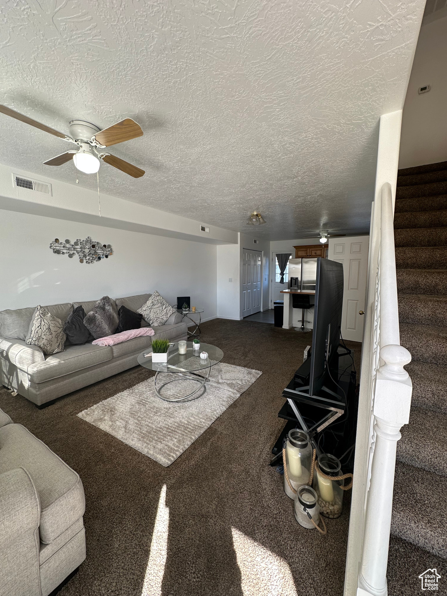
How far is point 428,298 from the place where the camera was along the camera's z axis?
1636 mm

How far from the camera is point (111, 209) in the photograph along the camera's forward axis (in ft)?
10.6

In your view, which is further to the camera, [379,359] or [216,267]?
[216,267]

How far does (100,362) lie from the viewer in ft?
9.36

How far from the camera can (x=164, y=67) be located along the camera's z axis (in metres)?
1.16

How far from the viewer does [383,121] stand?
1546 mm

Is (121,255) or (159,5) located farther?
(121,255)

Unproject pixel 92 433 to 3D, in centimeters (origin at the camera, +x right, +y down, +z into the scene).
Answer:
(-115, 119, 200)

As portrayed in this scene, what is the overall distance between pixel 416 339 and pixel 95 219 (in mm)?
3947

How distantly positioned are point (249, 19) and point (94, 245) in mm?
3580

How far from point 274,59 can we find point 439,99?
321 cm

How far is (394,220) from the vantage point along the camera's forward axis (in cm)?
232

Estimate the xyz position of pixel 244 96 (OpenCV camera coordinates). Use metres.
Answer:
(0.12, -1.19, 1.35)

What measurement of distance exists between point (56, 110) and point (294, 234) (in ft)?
20.6

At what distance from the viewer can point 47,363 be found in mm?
2385

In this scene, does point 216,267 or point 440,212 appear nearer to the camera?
point 440,212

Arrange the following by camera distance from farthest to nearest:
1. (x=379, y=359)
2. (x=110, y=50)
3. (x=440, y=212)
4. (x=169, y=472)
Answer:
(x=440, y=212) > (x=169, y=472) > (x=110, y=50) > (x=379, y=359)

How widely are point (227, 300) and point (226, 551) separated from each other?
567cm

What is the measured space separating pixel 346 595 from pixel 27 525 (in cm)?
124

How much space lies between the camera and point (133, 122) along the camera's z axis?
50.3 inches

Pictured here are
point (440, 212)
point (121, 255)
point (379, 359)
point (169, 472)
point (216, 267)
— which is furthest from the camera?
point (216, 267)

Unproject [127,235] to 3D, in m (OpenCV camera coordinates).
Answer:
(-1.78, -1.16, 4.25)

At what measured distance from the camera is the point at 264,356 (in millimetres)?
3830
